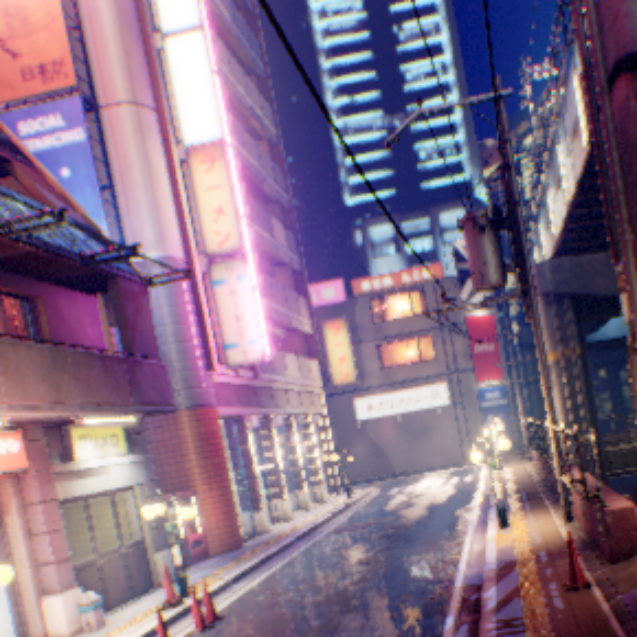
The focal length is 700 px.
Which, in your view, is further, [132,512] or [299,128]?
[299,128]

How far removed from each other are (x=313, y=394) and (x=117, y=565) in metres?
19.6

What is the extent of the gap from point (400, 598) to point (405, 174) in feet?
221

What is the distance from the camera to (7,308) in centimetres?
1627

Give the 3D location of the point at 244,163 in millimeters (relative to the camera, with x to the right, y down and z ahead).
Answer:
(-2762, -5971, 31653)

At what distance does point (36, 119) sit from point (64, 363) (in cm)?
1124

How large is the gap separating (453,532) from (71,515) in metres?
9.72

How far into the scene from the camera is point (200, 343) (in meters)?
22.8

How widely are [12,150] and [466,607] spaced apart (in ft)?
48.5

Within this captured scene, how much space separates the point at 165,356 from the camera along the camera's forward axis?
22.1 metres

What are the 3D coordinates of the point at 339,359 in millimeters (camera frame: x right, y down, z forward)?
(1163, 2229, 36264)

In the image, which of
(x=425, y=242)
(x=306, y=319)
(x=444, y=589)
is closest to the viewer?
(x=444, y=589)

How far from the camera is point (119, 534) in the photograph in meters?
16.1

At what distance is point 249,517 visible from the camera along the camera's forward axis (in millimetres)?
24588

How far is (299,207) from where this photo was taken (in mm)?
78504

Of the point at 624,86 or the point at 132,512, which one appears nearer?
the point at 624,86

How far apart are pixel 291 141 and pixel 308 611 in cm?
7099

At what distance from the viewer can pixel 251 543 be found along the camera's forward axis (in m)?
22.3

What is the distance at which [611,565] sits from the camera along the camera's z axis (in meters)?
10.0

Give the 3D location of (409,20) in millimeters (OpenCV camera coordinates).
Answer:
(9832, -28865, 78005)

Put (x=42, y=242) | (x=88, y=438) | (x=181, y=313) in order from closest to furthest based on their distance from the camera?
1. (x=42, y=242)
2. (x=88, y=438)
3. (x=181, y=313)

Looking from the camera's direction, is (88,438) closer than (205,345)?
Yes

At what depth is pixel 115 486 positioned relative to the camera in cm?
1610
